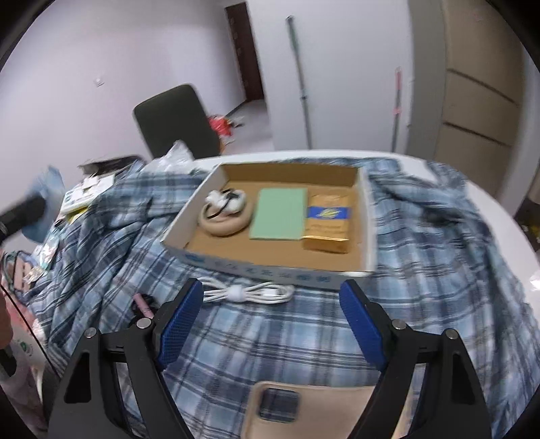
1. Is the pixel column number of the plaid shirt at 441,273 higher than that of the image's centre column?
yes
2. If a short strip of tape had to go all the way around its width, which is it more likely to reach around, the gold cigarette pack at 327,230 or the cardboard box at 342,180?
the gold cigarette pack
